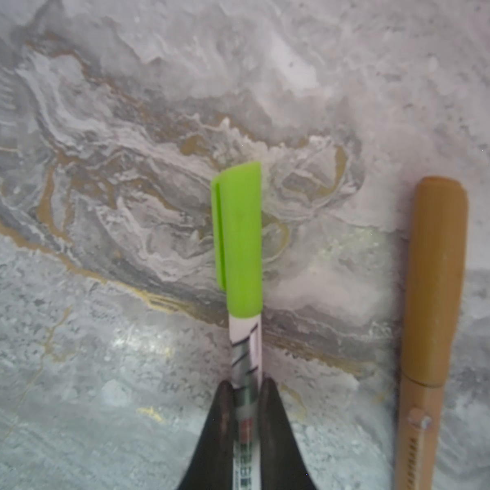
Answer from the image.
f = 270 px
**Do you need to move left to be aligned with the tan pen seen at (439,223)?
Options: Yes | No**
No

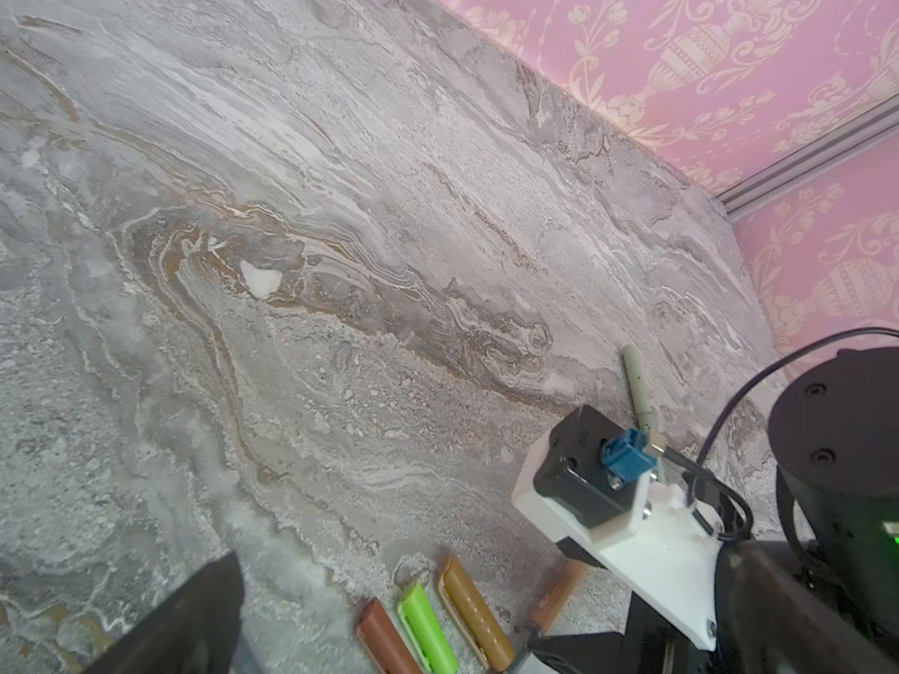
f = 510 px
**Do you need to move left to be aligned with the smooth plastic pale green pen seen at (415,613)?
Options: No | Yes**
Yes

